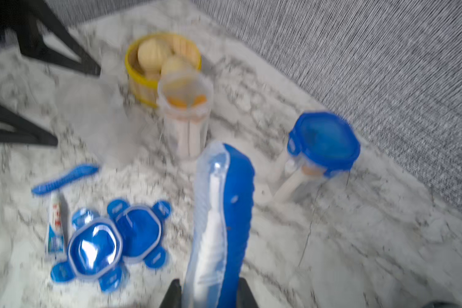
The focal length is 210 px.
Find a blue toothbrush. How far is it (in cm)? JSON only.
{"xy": [83, 170], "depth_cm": 37.1}
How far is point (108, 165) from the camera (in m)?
0.388
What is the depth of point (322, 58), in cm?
49.5
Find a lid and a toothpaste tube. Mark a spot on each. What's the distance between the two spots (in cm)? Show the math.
Lid: at (321, 135), depth ≈ 28.6 cm
Toothpaste tube: at (54, 241), depth ≈ 31.2 cm
Difference across the image ≈ 41.5 cm
Depth difference = 31.2 − 28.6 = 2.6 cm
Distance = √(difference across the image² + depth difference²) = √(41.5² + 2.6²) = 41.6 cm
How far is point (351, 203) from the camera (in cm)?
39.9
